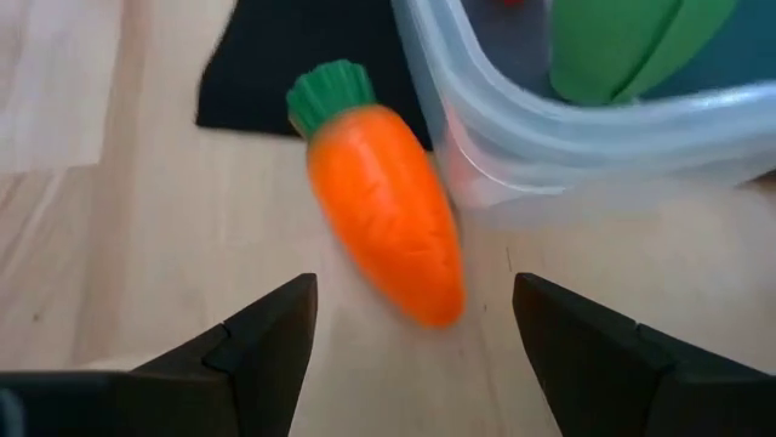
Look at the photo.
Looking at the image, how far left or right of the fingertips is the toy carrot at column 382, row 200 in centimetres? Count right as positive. -1
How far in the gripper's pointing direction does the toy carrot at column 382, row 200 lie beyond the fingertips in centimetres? 1
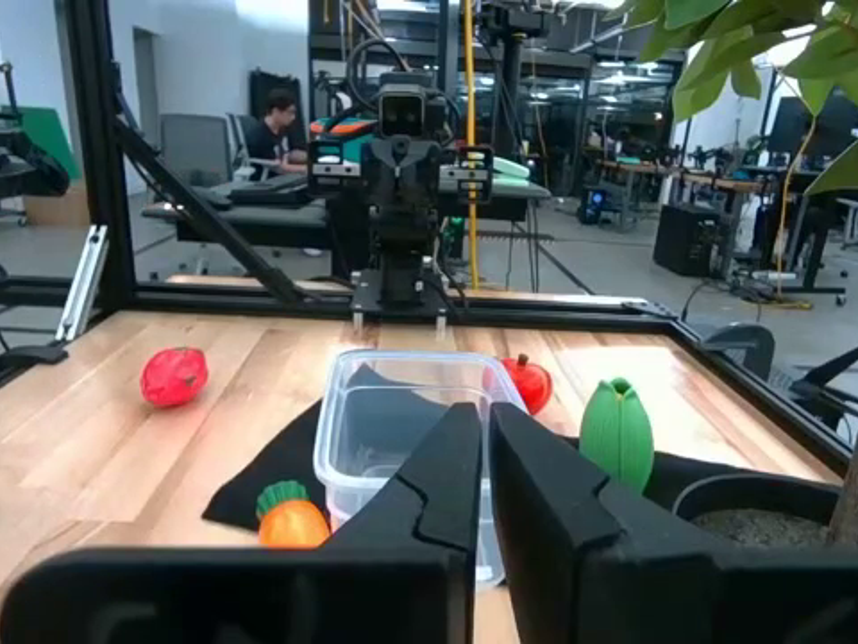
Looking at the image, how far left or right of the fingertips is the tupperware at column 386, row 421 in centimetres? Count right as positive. -5
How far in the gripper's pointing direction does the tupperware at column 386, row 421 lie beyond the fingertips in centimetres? 29
